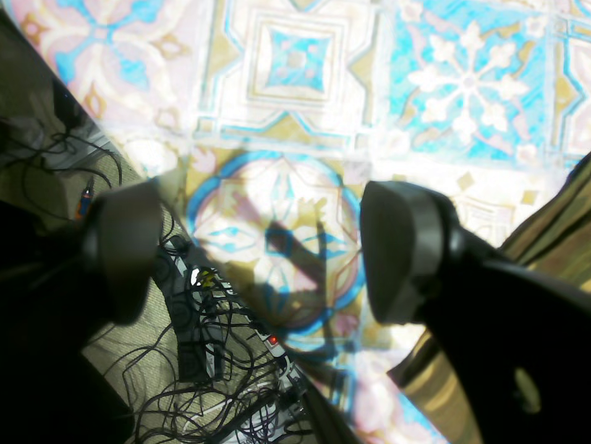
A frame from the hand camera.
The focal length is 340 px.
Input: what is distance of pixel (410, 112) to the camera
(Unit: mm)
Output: Roughly 174 millimetres
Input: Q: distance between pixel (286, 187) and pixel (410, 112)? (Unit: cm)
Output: Roughly 7.5 centimetres
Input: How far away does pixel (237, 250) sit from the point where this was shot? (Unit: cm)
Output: Roughly 15.4 centimetres
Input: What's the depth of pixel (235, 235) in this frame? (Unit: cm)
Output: Roughly 15.5 centimetres
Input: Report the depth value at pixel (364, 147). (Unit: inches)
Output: Roughly 6.7 inches
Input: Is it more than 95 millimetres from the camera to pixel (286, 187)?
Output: Yes
